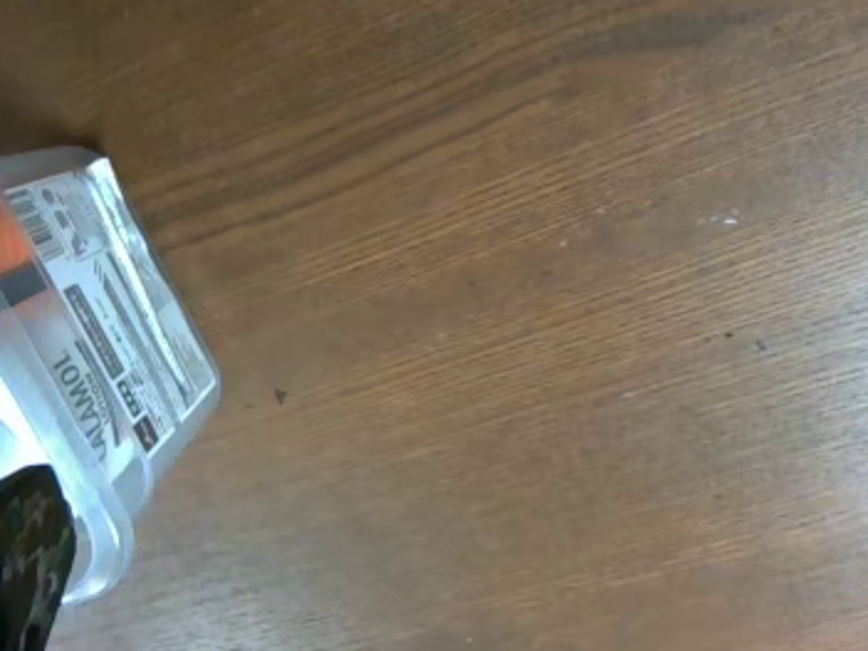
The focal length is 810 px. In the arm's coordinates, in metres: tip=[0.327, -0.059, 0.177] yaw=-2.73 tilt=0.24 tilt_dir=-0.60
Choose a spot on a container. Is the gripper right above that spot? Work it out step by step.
Container: pixel (45, 191)
Going straight down, the gripper lands at: (527, 198)
Error right in the image ≈ -0.149 m
Error up in the image ≈ 0.006 m
Image right, in the arm's axes = (cos(yaw), sin(yaw)) = (cos(-2.73), sin(-2.73)) = (-0.916, -0.400)
Image up, in the arm's axes = (-sin(yaw), cos(yaw)) = (0.400, -0.916)
Move = error right × image right + error up × image up = -0.149 × (-0.916, -0.400) + 0.006 × (0.400, -0.916) = (0.139, 0.054) m
Target = tip + move = (0.327, -0.059) + (0.139, 0.054) = (0.466, -0.005) m
Length of the move = √(0.139² + 0.054²) = 0.149 m
Lined up (within 0.02 m)? 0.149 ≥ 0.02, so no
